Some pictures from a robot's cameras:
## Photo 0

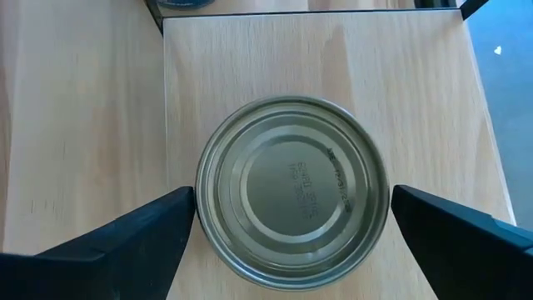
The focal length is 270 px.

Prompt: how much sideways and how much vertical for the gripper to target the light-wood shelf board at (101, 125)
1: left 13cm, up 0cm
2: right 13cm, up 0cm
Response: 1

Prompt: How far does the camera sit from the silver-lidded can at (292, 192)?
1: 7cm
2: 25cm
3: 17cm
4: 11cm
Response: 4

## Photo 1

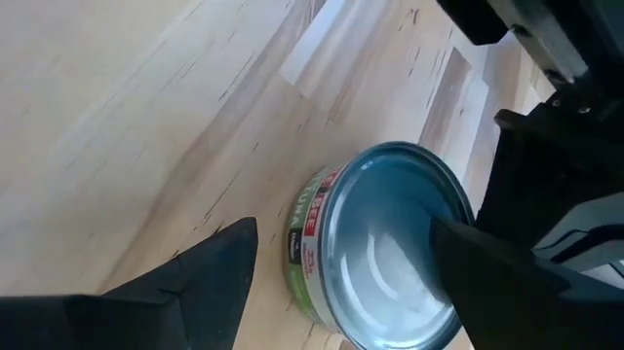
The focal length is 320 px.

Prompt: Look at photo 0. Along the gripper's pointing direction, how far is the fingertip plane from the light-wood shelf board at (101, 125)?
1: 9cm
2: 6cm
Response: 1

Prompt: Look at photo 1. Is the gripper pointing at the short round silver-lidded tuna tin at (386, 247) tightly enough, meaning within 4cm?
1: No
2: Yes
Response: 2

